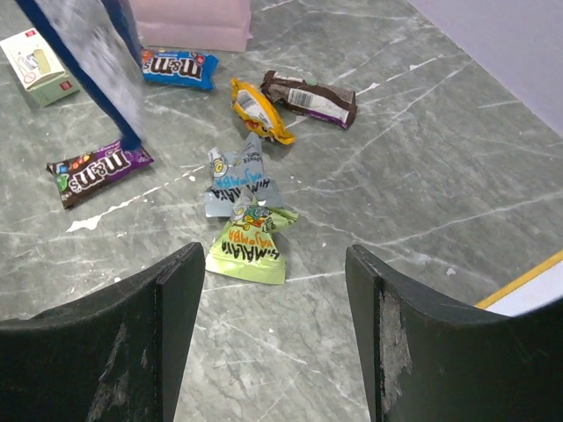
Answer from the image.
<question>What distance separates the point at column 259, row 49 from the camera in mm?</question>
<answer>518 millimetres</answer>
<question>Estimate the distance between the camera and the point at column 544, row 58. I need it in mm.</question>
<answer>439 millimetres</answer>
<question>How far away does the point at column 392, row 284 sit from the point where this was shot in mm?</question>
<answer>96 millimetres</answer>
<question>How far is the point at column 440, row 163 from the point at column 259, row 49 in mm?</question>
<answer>309 millimetres</answer>
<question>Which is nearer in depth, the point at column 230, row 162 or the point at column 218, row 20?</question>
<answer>The point at column 230, row 162</answer>
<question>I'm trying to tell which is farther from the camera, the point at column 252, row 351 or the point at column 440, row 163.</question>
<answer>The point at column 440, row 163</answer>
